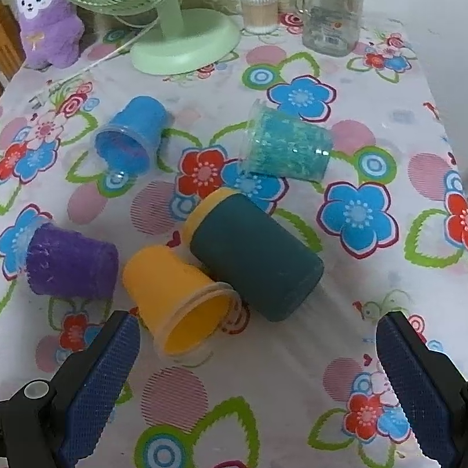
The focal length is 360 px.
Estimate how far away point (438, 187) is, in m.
0.348
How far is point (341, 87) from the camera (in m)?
0.430
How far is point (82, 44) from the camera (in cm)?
55.0
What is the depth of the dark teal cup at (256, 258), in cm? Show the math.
True span: about 10.1 cm
Edge pixels: (205, 216), (305, 299)
Span in the image = sqrt((305 - 205)^2 + (299 - 216)^2) = 130 px
Depth = focal length * true span / span in the image = 360 * 10.1 / 130 = 28.0 cm
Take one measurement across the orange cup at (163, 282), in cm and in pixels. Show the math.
True span: about 9.2 cm
Edge pixels: (137, 251), (209, 336)
Span in the image = sqrt((209 - 137)^2 + (336 - 251)^2) = 111 px
